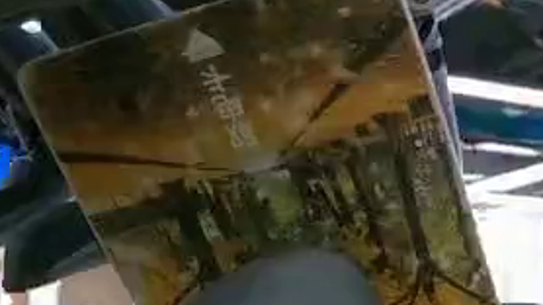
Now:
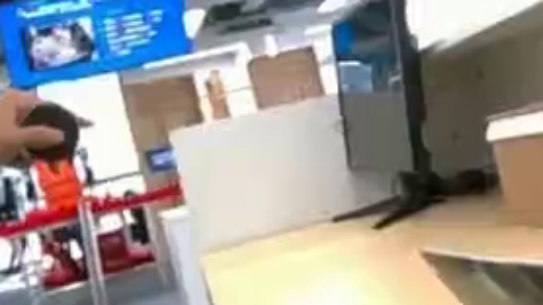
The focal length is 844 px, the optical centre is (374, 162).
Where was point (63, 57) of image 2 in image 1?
out of view
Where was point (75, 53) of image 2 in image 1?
out of view
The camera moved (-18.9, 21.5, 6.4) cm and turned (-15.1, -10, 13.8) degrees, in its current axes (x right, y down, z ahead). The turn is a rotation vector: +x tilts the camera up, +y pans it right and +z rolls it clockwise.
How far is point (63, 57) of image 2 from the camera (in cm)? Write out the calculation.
Same point in image 1: out of view, so can't triangulate
Depth by eye: about 493.9 cm
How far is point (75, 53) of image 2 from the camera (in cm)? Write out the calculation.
Same point in image 1: out of view, so can't triangulate
Depth by eye: about 494.9 cm
